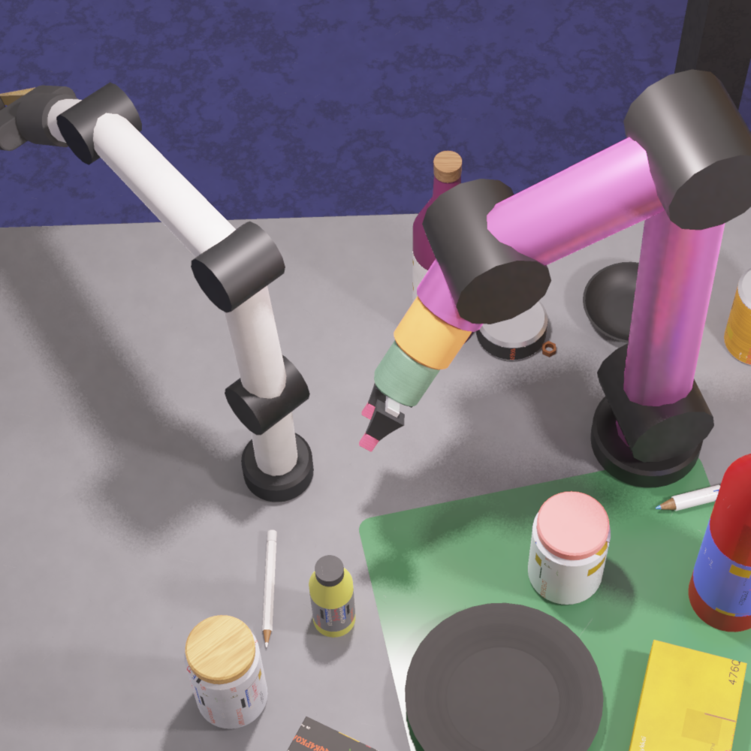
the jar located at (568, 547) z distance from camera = 1.7 metres.
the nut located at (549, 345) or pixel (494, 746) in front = Pixel (494, 746).
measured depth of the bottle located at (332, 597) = 1.7 metres.
